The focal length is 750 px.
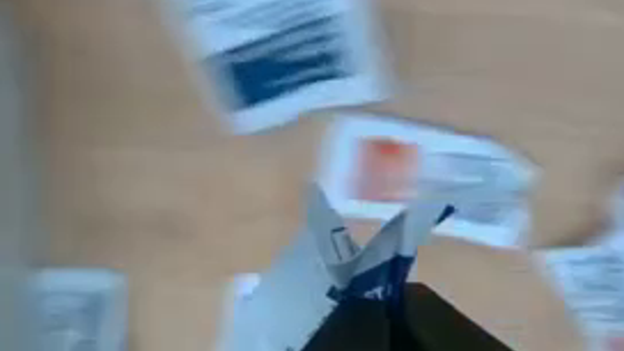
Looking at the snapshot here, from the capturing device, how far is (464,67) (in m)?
0.210

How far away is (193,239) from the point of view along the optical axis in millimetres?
237

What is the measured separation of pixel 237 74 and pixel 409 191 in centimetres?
6.3

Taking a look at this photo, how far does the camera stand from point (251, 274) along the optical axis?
243 mm

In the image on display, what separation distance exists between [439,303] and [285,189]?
136 millimetres

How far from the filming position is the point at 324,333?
85 millimetres

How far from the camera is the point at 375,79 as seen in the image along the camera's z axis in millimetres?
212

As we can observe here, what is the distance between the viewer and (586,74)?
210mm

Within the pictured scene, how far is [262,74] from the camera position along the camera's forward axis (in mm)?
212

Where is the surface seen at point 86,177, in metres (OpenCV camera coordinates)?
(-0.070, 0.001, 0.228)

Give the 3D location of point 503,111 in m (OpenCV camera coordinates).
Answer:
(0.055, -0.019, 0.215)

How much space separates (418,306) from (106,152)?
153mm

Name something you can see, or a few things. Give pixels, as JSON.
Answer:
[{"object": "small white packet", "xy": [349, 248]}]

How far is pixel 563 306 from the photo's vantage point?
243 millimetres

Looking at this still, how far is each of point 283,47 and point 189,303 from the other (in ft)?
0.310
